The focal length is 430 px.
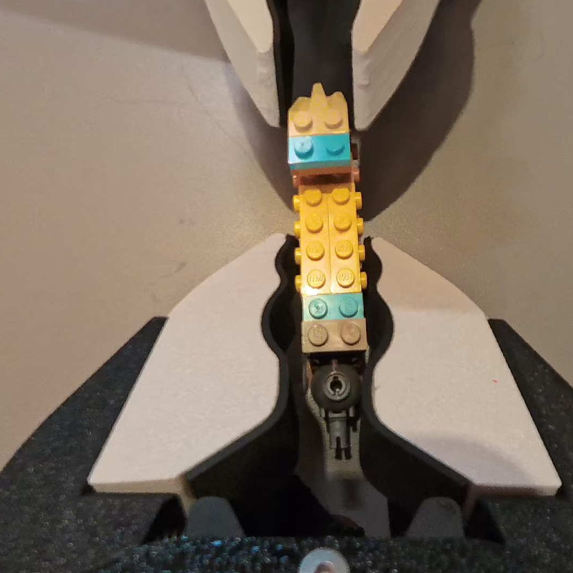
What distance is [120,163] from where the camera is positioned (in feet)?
0.552

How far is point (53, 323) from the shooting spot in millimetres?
156

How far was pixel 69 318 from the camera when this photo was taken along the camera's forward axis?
15.6 cm

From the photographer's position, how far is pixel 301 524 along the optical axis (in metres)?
0.132

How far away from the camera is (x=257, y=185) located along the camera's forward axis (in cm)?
16.1

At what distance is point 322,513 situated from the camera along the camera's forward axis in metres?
0.132

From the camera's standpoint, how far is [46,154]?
0.172 m

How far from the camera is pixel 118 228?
0.162 m

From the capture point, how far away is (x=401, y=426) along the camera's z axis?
2.71 inches
